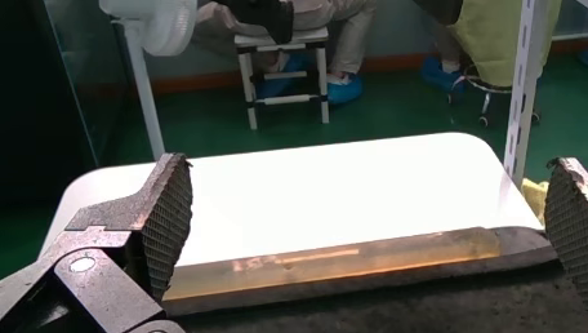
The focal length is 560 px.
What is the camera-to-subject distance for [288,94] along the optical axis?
250.5 centimetres

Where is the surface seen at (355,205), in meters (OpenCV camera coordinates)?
(0.076, 0.048, 0.690)

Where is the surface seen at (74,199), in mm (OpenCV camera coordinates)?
(-283, 42, 755)

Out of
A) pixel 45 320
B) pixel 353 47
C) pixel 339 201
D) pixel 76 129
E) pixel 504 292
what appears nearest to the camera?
pixel 45 320

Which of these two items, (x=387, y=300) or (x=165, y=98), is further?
(x=165, y=98)

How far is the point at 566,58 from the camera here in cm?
283.6

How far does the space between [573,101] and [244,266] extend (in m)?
2.338

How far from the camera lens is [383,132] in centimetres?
239.0

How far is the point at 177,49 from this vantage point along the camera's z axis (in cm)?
166.4

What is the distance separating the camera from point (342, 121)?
8.126 ft

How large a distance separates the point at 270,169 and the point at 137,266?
2.127ft

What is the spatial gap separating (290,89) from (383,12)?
62.7cm

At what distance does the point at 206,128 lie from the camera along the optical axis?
2.515 m

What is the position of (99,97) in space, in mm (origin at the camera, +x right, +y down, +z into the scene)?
(-704, -255, 2106)

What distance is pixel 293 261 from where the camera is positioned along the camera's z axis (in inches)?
23.22

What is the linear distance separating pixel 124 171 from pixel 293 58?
5.481ft

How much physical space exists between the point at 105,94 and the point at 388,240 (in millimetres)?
1822

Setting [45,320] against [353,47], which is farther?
[353,47]

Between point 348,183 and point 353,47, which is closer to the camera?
point 348,183

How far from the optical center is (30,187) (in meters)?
1.938

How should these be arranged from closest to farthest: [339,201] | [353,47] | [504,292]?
[504,292] → [339,201] → [353,47]

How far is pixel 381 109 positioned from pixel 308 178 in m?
1.857

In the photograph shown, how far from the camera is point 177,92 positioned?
110.45 inches
